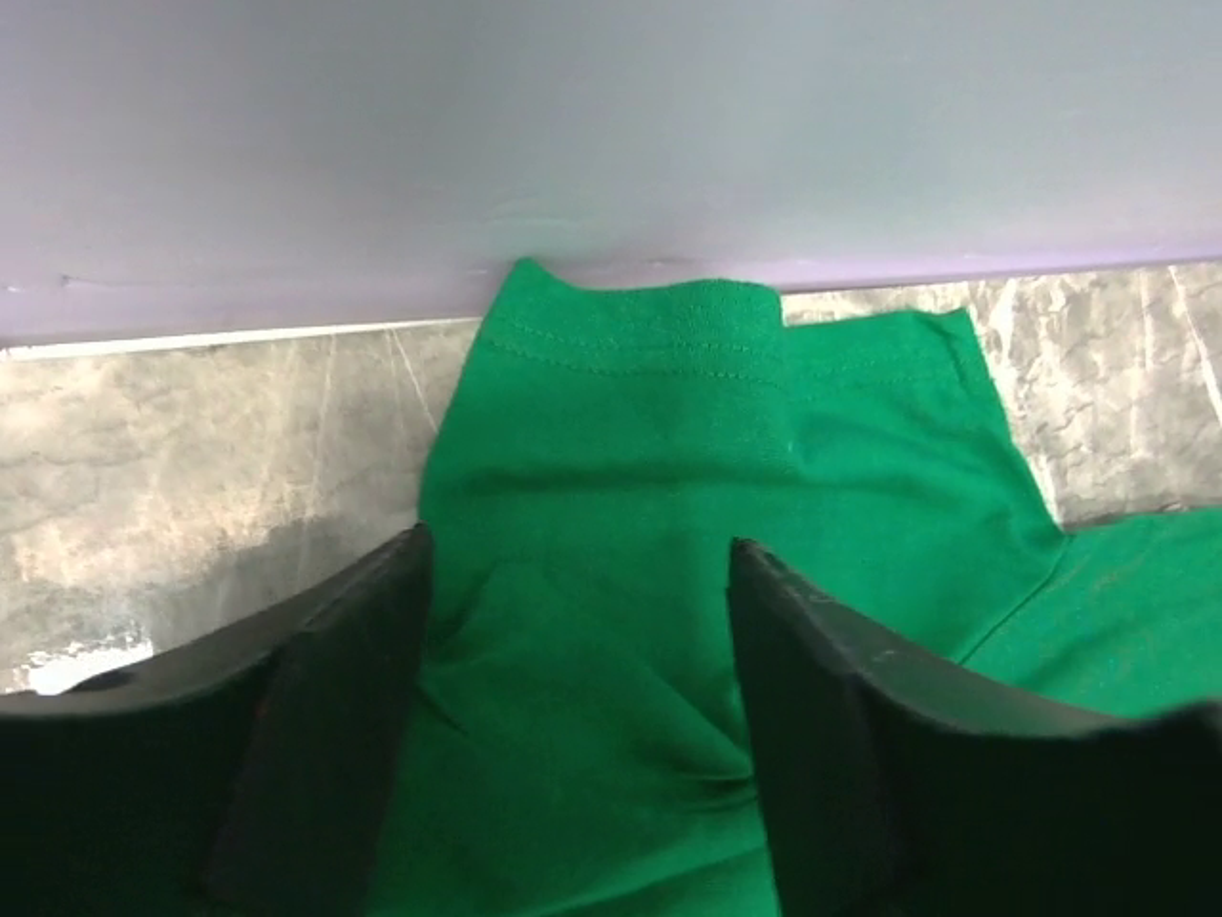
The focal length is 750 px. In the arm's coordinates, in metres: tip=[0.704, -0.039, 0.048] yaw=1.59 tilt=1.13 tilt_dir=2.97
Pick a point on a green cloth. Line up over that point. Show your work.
Green cloth: pixel (625, 430)
Spot straight below the gripper: (550, 559)
Gap right in the image ~ 0.018 m
Gap up in the image ~ 0.031 m
Image right, in the arm's axes = (cos(yaw), sin(yaw)) = (cos(1.59), sin(1.59)) = (-0.019, 1.000)
Image up, in the arm's axes = (-sin(yaw), cos(yaw)) = (-1.000, -0.019)
Move = gap right * image right + gap up * image up = 0.018 * (-0.019, 1.000) + 0.031 * (-1.000, -0.019) = (-0.031, 0.017) m
Goal = tip + move = (0.704, -0.039) + (-0.031, 0.017) = (0.673, -0.022) m
Distance to move = sqrt((-0.031)**2 + 0.017**2) = 0.035 m
Already lined up (within 0.02 m)? 0.035 >= 0.02, so no
